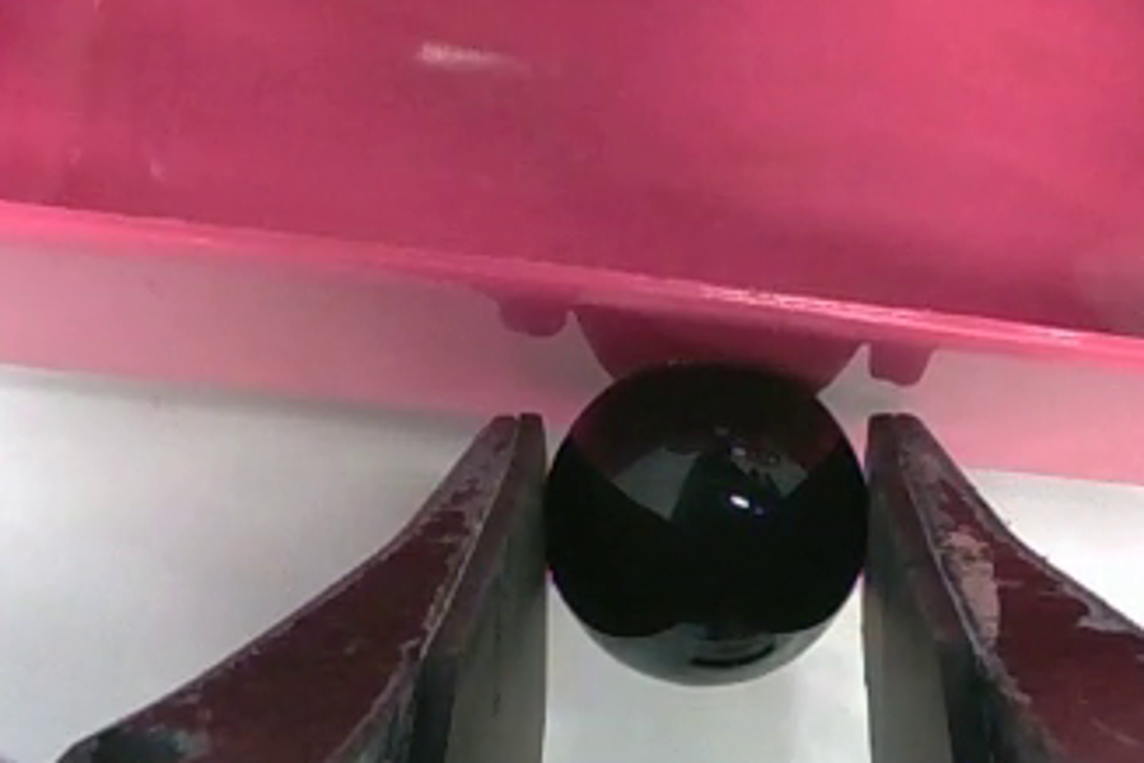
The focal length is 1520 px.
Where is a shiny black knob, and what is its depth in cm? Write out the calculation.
Location: (704, 484)
Opposite edges: (706, 369), (706, 684)
Size in pixels = 684 - 369 = 315 px
Physical size ~ 2.8 cm
Depth = focal length * physical size / size in pixels = 1520 * 2.8 / 315 = 13.5 cm
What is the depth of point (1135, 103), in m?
0.176
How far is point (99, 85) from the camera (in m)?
0.158
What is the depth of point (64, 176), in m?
0.154
